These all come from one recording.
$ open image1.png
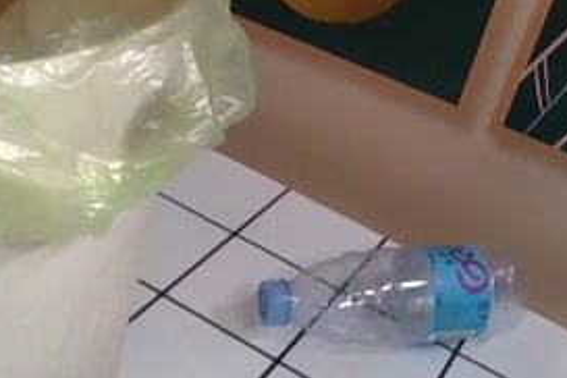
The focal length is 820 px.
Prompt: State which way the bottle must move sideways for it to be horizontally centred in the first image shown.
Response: left

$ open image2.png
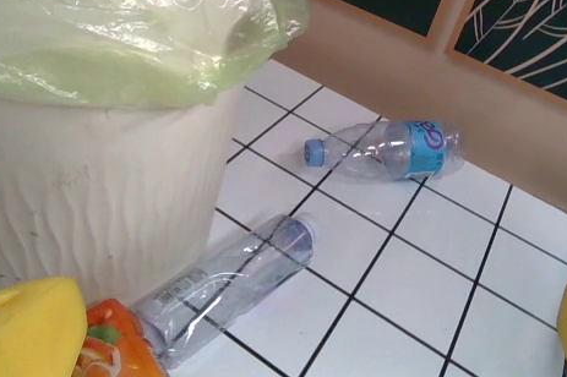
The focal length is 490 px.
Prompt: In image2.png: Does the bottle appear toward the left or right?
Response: right

